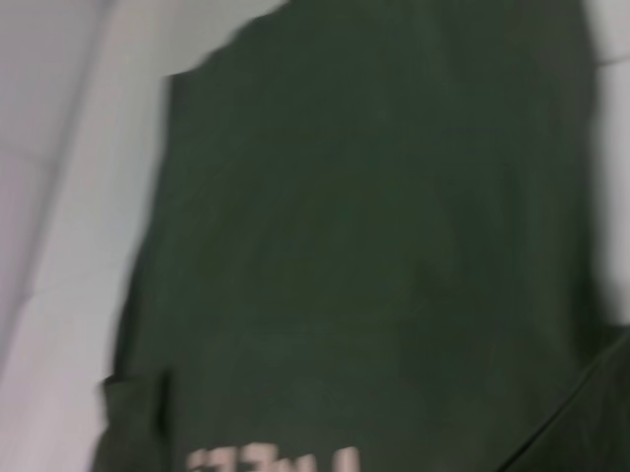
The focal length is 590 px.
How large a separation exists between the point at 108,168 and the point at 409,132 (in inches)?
20.42

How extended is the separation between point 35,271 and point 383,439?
2.236ft

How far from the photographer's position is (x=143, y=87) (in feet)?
2.780

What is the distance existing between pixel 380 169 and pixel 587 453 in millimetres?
240

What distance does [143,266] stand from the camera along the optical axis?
63.9 centimetres

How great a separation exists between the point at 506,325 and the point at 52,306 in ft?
2.080

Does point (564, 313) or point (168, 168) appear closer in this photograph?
point (564, 313)

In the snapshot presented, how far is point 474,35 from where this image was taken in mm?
435

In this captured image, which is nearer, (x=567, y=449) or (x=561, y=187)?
(x=567, y=449)

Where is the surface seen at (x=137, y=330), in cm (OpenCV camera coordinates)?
(-18.3, 9.2, 59.8)

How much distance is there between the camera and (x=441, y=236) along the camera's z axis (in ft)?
1.257

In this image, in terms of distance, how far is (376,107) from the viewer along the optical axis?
0.479 metres

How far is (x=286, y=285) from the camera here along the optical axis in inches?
18.43

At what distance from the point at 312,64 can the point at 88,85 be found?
0.613m

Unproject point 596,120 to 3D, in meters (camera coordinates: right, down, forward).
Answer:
(0.155, -0.067, 0.340)

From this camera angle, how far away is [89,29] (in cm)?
110.3

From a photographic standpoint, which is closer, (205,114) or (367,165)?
(367,165)

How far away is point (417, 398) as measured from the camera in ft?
1.144

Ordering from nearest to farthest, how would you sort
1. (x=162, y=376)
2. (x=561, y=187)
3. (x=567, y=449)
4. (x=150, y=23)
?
(x=567, y=449) → (x=561, y=187) → (x=162, y=376) → (x=150, y=23)

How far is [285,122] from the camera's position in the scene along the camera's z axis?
0.560m

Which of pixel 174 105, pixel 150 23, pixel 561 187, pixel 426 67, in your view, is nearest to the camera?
pixel 561 187

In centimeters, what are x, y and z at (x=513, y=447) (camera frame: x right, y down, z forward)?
(9.6, 10.5, 30.1)

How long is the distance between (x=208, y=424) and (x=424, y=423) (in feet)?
0.658
